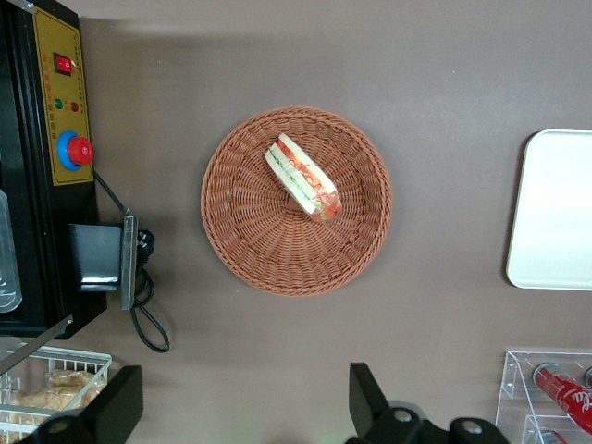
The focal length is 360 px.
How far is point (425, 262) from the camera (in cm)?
62.0
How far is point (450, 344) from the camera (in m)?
0.651
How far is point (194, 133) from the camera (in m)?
0.586
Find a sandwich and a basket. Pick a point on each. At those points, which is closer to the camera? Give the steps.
Sandwich: at (302, 176), depth ≈ 49.8 cm
Basket: at (250, 250), depth ≈ 60.2 cm
Comparison: 49.8 < 60.2
Closer to the camera: sandwich
